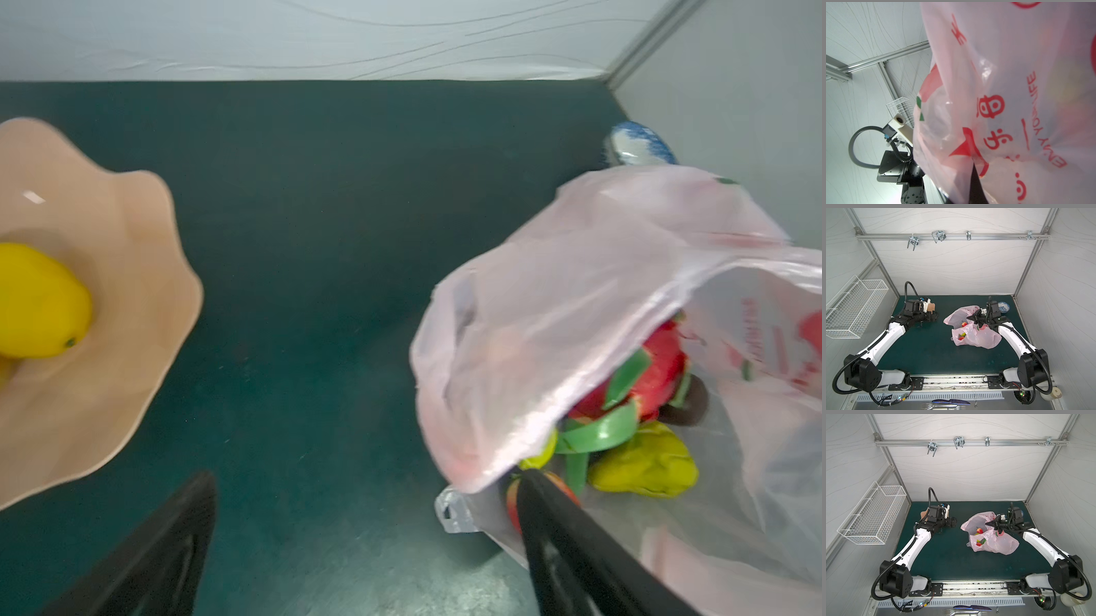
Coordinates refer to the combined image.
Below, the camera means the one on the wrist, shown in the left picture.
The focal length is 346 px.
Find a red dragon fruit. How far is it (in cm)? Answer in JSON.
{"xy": [659, 362], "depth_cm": 30.9}
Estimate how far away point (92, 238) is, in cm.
28.1
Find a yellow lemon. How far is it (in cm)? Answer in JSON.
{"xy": [13, 299], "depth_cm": 21.6}
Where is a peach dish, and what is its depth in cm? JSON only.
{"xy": [174, 256], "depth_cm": 26.0}
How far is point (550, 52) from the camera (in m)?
0.546
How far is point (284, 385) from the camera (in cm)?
30.2
